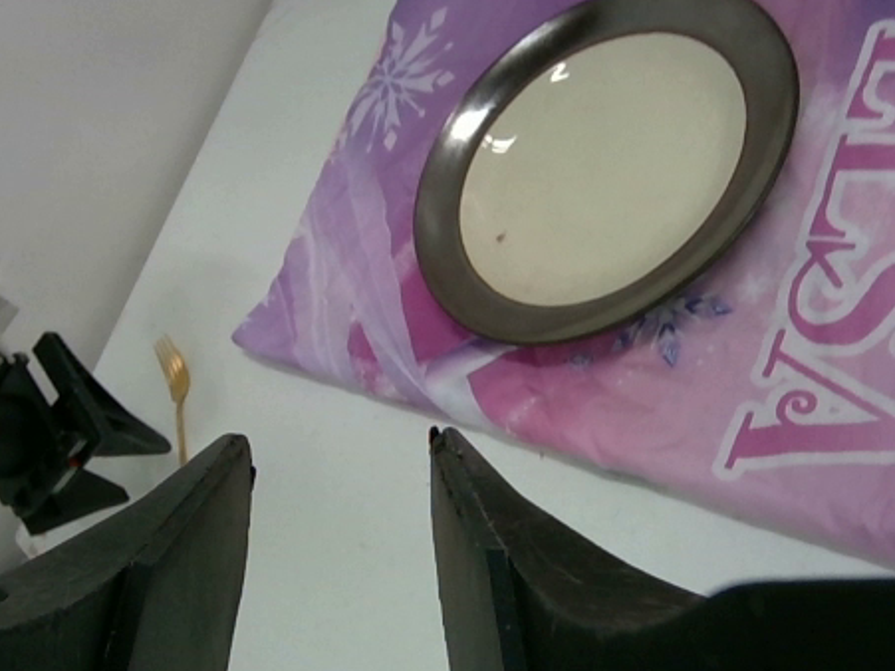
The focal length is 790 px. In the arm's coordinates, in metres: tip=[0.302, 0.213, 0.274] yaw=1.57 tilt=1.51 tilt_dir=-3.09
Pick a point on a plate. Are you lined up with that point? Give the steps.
Plate: pixel (614, 161)
Going straight down, the gripper lands at: (762, 665)
Error right in the picture ≈ 0.001 m
Error up in the picture ≈ 0.262 m
Picture right, in the arm's axes = (cos(yaw), sin(yaw)) = (cos(1.57), sin(1.57)) = (0.001, 1.000)
Picture up, in the arm's axes = (-sin(yaw), cos(yaw)) = (-1.000, 0.001)
Move = error right × picture right + error up × picture up = 0.001 × (0.001, 1.000) + 0.262 × (-1.000, 0.001) = (-0.262, 0.001) m
New position = tip + move = (0.302, 0.213) + (-0.262, 0.001) = (0.040, 0.214) m
Length of the move = √((-0.262)² + 0.001²) = 0.262 m
Lined up (within 0.02 m)? 0.262 ≥ 0.02, so no
